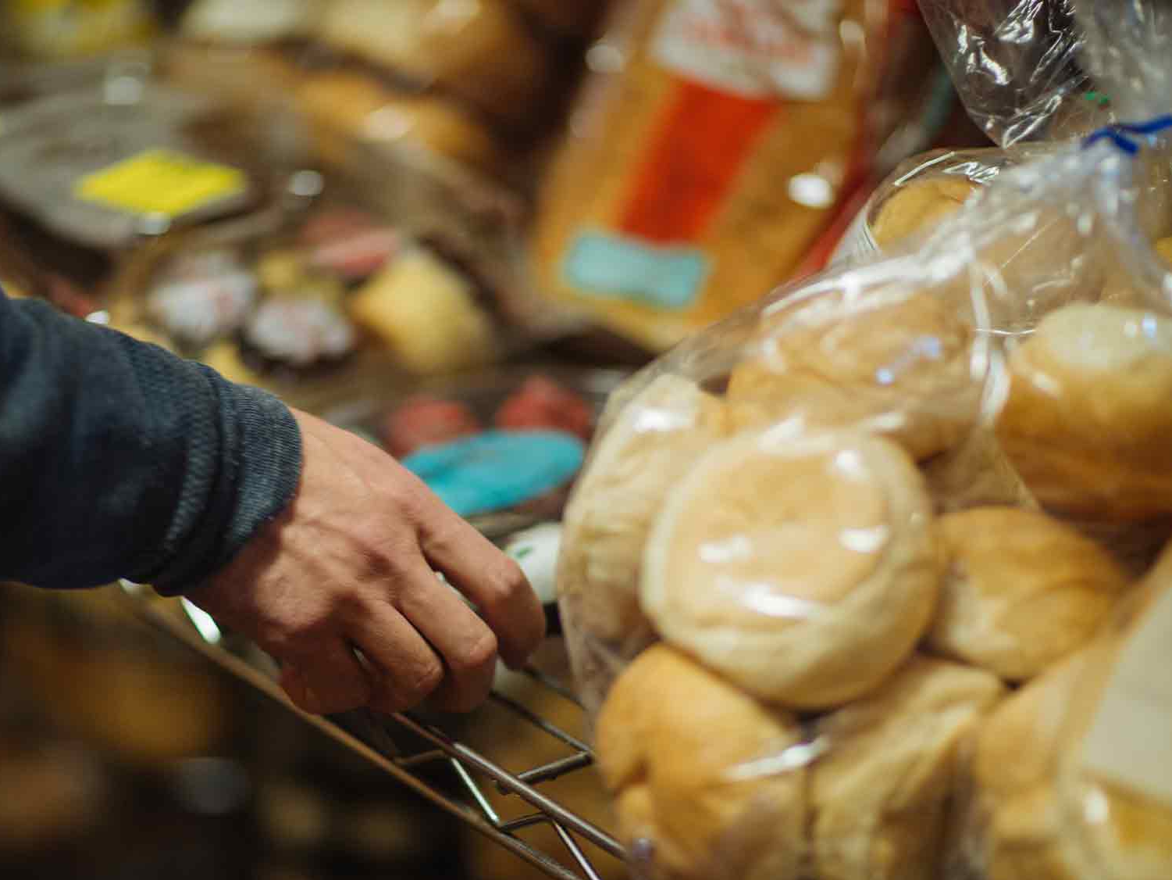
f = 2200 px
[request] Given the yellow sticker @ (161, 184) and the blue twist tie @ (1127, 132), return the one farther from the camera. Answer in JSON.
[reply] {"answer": "yellow sticker"}
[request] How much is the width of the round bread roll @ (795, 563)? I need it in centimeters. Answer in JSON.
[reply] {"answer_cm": 10}
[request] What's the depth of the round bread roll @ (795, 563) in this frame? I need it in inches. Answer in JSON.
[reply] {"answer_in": 29}
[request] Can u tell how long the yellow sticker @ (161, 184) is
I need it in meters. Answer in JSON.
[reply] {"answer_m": 0.10}
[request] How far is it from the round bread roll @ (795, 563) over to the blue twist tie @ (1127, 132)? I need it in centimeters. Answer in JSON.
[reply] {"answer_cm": 19}
